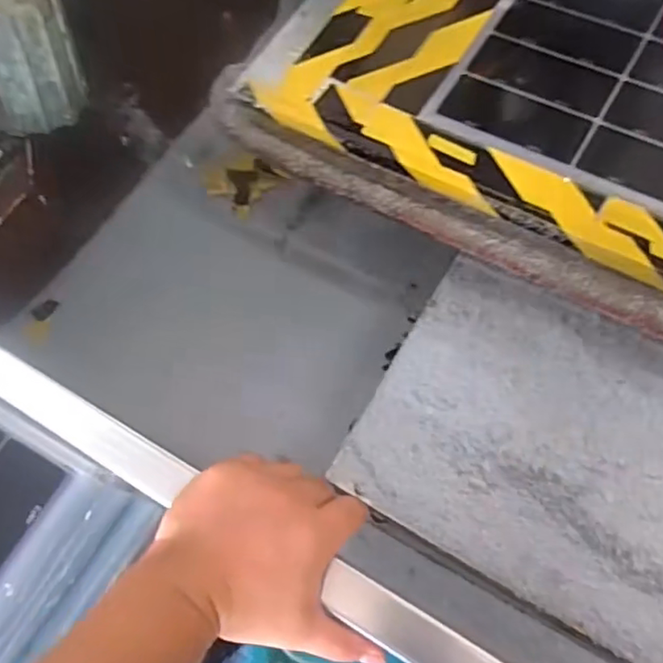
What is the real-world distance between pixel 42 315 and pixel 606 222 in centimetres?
65.4

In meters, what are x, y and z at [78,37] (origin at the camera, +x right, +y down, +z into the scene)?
(-0.272, -0.314, 0.686)

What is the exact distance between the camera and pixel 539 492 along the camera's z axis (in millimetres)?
507

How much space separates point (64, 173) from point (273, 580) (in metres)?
0.603

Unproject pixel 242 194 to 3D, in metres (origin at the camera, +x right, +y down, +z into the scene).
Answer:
(-0.126, -0.192, 0.886)

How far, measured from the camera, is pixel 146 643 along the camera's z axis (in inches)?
11.15

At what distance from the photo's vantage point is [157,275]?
80.4 centimetres

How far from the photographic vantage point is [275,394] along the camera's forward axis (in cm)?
76.6

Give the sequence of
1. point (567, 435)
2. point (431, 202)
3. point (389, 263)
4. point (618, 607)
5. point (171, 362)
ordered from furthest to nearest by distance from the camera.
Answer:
point (389, 263), point (171, 362), point (431, 202), point (567, 435), point (618, 607)

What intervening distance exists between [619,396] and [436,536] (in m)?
0.208

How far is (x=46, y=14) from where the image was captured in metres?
0.536

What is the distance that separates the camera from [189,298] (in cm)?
79.8

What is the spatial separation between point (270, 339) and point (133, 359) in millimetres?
171

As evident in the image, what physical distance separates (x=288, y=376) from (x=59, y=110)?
1.247 ft

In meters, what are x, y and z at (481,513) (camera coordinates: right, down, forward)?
(0.130, 0.158, 0.517)

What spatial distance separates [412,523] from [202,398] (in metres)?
0.326

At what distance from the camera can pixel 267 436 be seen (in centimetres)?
73.2

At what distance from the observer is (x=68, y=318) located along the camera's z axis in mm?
741

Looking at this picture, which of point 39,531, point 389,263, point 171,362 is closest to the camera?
point 39,531

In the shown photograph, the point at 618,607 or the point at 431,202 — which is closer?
the point at 618,607

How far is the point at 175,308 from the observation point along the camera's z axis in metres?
0.785

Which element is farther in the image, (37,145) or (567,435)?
(37,145)

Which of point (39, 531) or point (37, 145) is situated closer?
point (39, 531)
